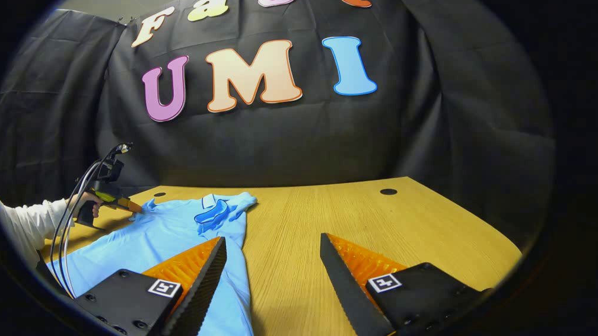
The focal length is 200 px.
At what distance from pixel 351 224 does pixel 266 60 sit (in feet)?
2.20

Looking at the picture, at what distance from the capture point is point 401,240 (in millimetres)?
294

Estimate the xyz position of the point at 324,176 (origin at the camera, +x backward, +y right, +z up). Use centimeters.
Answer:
(-70.4, 9.5, -3.8)

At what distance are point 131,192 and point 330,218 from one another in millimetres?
995

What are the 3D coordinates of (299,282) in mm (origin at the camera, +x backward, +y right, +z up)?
(-228, 8, -188)

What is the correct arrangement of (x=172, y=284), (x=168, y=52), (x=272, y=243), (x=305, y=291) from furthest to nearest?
1. (x=168, y=52)
2. (x=272, y=243)
3. (x=305, y=291)
4. (x=172, y=284)

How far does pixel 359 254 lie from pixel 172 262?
122 millimetres

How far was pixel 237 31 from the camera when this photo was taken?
568 mm

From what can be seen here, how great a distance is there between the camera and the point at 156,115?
0.62 metres

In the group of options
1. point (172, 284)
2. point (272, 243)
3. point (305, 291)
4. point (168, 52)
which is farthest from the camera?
point (168, 52)

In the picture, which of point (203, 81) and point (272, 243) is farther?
point (203, 81)

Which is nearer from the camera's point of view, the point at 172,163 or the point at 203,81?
the point at 203,81

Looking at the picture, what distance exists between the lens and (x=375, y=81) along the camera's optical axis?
0.59 metres

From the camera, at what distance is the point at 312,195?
58.8 centimetres

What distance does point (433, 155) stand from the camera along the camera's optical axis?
658 mm

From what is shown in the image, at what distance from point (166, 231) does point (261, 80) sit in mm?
630

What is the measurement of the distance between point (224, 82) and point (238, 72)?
7.2 centimetres

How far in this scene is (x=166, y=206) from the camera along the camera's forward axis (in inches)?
19.55

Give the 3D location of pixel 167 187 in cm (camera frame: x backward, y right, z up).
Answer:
(-72.9, -61.2, -11.7)

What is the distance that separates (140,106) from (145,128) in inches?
5.04

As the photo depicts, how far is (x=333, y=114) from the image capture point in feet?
2.07

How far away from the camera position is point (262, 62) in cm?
59.5
